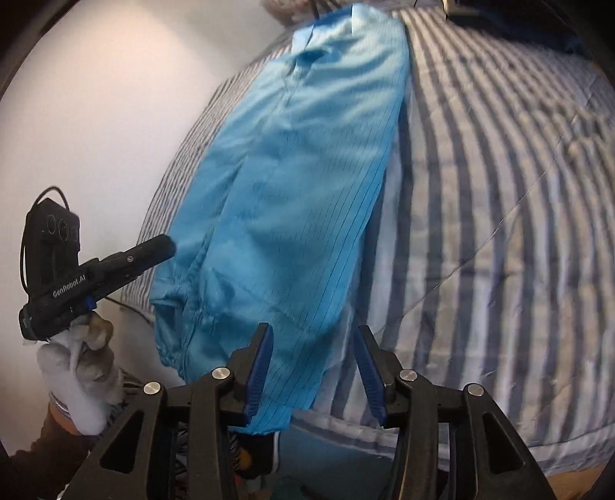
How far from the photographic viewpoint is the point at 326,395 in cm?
15.3

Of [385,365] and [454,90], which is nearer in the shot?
[385,365]

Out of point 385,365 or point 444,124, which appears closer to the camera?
point 385,365

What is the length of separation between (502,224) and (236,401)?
170mm

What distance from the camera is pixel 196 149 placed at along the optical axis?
45.2 cm

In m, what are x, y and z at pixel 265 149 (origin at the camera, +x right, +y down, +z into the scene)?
(-0.042, -0.124, 0.233)

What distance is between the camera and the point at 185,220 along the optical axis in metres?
0.31

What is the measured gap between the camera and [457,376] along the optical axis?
10.6cm

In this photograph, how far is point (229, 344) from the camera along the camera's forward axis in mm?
167

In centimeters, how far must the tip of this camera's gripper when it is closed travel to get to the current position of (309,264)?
4.4

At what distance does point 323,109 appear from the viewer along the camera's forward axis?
21.2cm

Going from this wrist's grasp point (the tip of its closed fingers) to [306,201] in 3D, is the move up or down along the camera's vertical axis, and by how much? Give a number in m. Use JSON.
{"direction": "up", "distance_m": 0.083}

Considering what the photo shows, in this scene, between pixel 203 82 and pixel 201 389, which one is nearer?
pixel 201 389

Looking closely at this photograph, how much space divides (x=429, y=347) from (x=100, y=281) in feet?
0.95

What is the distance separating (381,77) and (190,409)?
0.30 metres

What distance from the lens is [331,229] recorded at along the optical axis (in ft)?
0.50

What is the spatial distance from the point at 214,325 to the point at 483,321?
0.617 feet

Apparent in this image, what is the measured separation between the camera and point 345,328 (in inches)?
6.28

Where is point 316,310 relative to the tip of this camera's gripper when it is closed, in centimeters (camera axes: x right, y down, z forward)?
(0.6, -0.8, 1.2)

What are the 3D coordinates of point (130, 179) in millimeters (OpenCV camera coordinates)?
(-460, -225, 478)

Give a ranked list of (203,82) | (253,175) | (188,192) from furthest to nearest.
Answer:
(203,82)
(188,192)
(253,175)

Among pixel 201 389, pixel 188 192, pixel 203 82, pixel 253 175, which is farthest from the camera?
pixel 203 82

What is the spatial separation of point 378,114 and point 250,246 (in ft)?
0.53

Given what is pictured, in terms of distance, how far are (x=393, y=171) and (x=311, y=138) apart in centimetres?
8.5

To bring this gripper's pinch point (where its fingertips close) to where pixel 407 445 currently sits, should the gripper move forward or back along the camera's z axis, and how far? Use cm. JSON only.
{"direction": "back", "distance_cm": 8.3}

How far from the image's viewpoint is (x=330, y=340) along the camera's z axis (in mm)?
137

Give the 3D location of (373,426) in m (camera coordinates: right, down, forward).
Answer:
(0.045, 0.106, 0.125)
